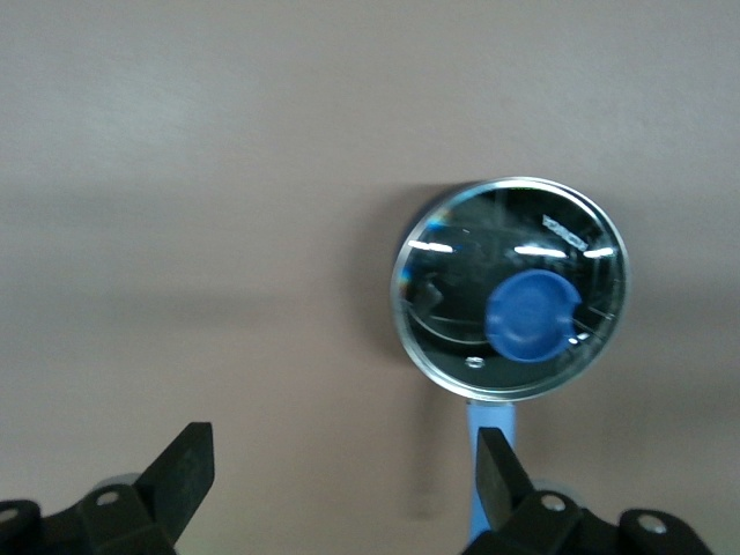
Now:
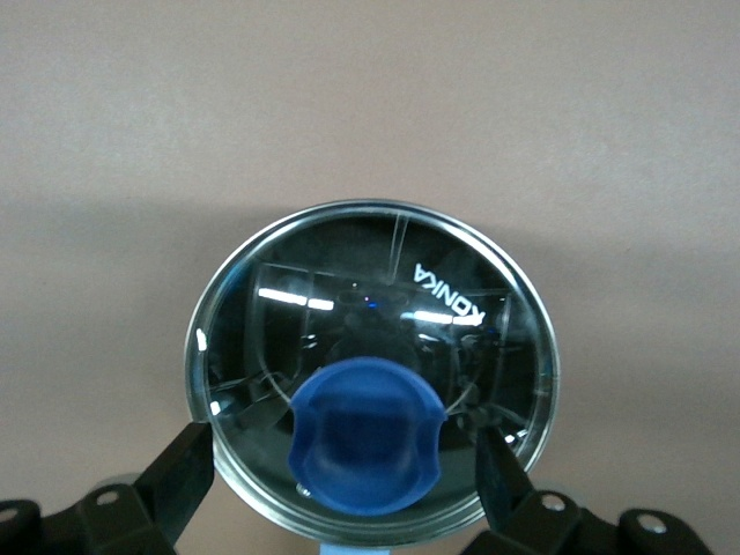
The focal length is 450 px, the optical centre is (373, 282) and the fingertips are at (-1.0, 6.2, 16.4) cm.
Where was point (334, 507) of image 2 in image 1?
[516, 357]
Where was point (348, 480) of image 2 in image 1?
[522, 343]
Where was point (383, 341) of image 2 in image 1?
[529, 264]
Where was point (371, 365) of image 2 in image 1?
[536, 274]
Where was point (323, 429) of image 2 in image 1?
[507, 315]
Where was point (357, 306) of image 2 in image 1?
[511, 244]
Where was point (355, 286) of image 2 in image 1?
[508, 231]
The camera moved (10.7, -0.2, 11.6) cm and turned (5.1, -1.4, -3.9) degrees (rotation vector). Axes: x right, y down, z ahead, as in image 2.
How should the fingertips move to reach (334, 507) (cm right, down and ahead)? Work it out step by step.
Same point in image 1: (516, 357)
Lens distortion: small
With the camera's turn undone = (516, 357) rotated by (-5.1, 1.4, 3.9) degrees = (524, 410)
Disparity in x = 524 − 334 = 190 px
Pixels from centre = 524 − 373 = 151 px
Depth = (focal length × move right − pixels from centre × move ahead) ÷ disparity = (450 × 10.7 − 151 × 11.6) ÷ 190 = (4815 − 1751.6) ÷ 190 = 3063.4 ÷ 190 = 16.1 cm
Right of the camera = (x − centre x) × depth ÷ focal length = (334 − 373) × 16.1 ÷ 450 = -1.4 cm
Down from the camera = (y − centre y) × depth ÷ focal length = (507 − 282) × 16.1 ÷ 450 = 8.1 cm
From the fingertips = (right, down, depth) − fingertips = (-1.4, 8.1, 16.1) − (-1.0, 6.2, 16.4) = (-0.4, 1.9, -0.3) cm
Would closing now pinch that exact spot? no
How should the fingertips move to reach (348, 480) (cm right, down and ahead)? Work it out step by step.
Same point in image 1: (522, 343)
Lens distortion: small
With the camera's turn undone = (522, 343) rotated by (-5.1, 1.4, 3.9) degrees = (531, 396)
Disparity in x = 531 − 348 = 183 px
Pixels from centre = 531 − 373 = 158 px
Depth = (focal length × move right − pixels from centre × move ahead) ÷ disparity = (450 × 10.7 − 158 × 11.6) ÷ 183 = (4815 − 1832.8) ÷ 183 = 2982.2 ÷ 183 = 16.3 cm
Right of the camera = (x − centre x) × depth ÷ focal length = (348 − 373) × 16.3 ÷ 450 = -0.9 cm
Down from the camera = (y − centre y) × depth ÷ focal length = (480 − 282) × 16.3 ÷ 450 = 7.2 cm
From the fingertips = (right, down, depth) − fingertips = (-0.9, 7.2, 16.3) − (-1.0, 6.2, 16.4) = (0.1, 1.0, -0.1) cm
Would closing now pinch that exact spot? yes
